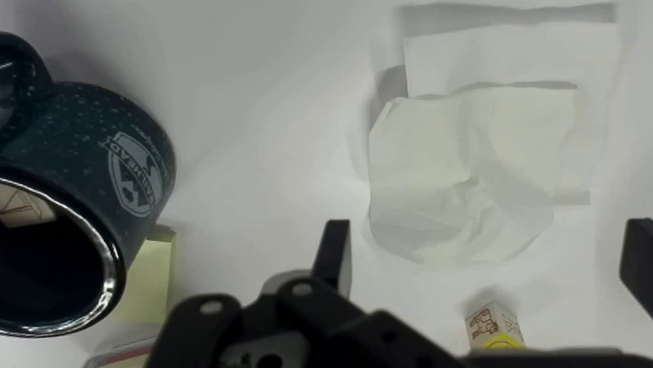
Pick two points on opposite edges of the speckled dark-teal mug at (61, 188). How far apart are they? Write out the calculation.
True span ≈ 12.7 cm
Edge pixels: (61, 82), (61, 334)
Apparent span = 334 − 82 = 252 px
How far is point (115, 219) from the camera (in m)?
0.23
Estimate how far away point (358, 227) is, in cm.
34.1
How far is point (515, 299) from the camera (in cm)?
38.9
